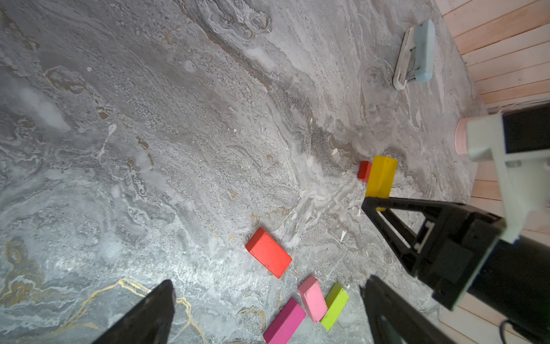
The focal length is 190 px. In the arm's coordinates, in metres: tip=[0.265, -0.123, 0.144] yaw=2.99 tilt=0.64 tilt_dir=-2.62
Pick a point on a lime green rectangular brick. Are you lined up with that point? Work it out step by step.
Lime green rectangular brick: at (337, 299)
Where the gripper would land if lowered vertically: (208, 217)
Error right in the image ≈ 0.188 m
Error up in the image ≈ -0.147 m
Image right, in the arm's axes = (cos(yaw), sin(yaw)) = (cos(2.99), sin(2.99)) = (-0.989, 0.151)
Image up, in the arm's axes = (-sin(yaw), cos(yaw)) = (-0.151, -0.989)
Move = error right * image right + error up * image up = 0.188 * (-0.989, 0.151) + (-0.147) * (-0.151, -0.989) = (-0.164, 0.174) m
New position = tip + move = (0.265, -0.123) + (-0.164, 0.174) = (0.101, 0.051) m
Distance to move = sqrt((-0.164)^2 + 0.174^2) = 0.239 m
Lined up (within 0.02 m)? 0.239 >= 0.02, so no
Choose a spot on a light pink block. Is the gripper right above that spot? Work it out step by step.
Light pink block: at (310, 288)
Where the gripper would land if lowered vertically: (208, 217)
Error right in the image ≈ 0.132 m
Error up in the image ≈ -0.112 m
Image right, in the arm's axes = (cos(yaw), sin(yaw)) = (cos(2.99), sin(2.99)) = (-0.989, 0.151)
Image up, in the arm's axes = (-sin(yaw), cos(yaw)) = (-0.151, -0.989)
Move = error right * image right + error up * image up = 0.132 * (-0.989, 0.151) + (-0.112) * (-0.151, -0.989) = (-0.114, 0.131) m
New position = tip + move = (0.265, -0.123) + (-0.114, 0.131) = (0.151, 0.008) m
Distance to move = sqrt((-0.114)^2 + 0.131^2) = 0.174 m
Lined up (within 0.02 m)? 0.174 >= 0.02, so no
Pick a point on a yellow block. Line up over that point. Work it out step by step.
Yellow block: at (384, 165)
Where the gripper would land if lowered vertically: (208, 217)
Error right in the image ≈ 0.162 m
Error up in the image ≈ 0.051 m
Image right, in the arm's axes = (cos(yaw), sin(yaw)) = (cos(2.99), sin(2.99)) = (-0.989, 0.151)
Image up, in the arm's axes = (-sin(yaw), cos(yaw)) = (-0.151, -0.989)
Move = error right * image right + error up * image up = 0.162 * (-0.989, 0.151) + 0.051 * (-0.151, -0.989) = (-0.168, -0.026) m
New position = tip + move = (0.265, -0.123) + (-0.168, -0.026) = (0.097, -0.149) m
Distance to move = sqrt((-0.168)^2 + (-0.026)^2) = 0.170 m
Lined up before moving (within 0.02 m)? 0.170 >= 0.02, so no
